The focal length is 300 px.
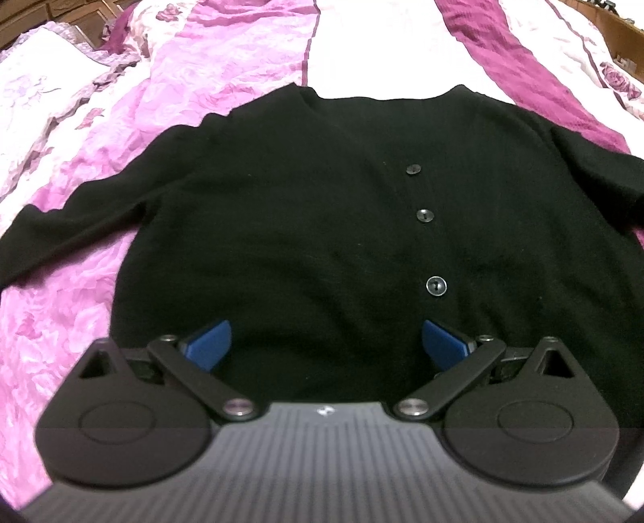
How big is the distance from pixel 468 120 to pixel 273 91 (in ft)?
0.763

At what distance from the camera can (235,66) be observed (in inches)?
17.95

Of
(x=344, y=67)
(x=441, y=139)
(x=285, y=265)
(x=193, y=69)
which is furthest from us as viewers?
(x=193, y=69)

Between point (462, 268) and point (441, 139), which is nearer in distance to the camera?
point (462, 268)

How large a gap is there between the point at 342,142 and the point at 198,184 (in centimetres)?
13.6

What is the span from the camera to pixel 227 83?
1.314 feet

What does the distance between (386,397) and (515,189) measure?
0.192 meters

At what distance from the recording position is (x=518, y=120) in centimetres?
27.0

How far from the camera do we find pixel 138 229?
22.3cm

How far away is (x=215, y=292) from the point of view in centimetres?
18.1

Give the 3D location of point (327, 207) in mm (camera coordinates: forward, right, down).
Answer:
(215, 1, -29)

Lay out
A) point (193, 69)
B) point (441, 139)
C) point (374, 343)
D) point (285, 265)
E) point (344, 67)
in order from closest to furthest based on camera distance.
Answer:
point (374, 343) → point (285, 265) → point (441, 139) → point (344, 67) → point (193, 69)

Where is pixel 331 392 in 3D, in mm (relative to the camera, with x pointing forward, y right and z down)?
(149, 2, 78)

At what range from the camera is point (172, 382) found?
71mm

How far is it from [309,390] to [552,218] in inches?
8.72

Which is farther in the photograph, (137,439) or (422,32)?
(422,32)

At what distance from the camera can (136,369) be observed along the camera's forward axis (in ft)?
0.251

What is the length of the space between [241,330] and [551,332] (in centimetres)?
19.7

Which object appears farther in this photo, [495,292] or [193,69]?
[193,69]

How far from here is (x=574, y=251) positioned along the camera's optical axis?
6.85 inches

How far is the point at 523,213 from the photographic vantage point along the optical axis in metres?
0.198

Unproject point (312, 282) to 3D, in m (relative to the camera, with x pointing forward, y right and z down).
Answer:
(0.178, -0.008, 0.020)

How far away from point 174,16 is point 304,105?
816 millimetres
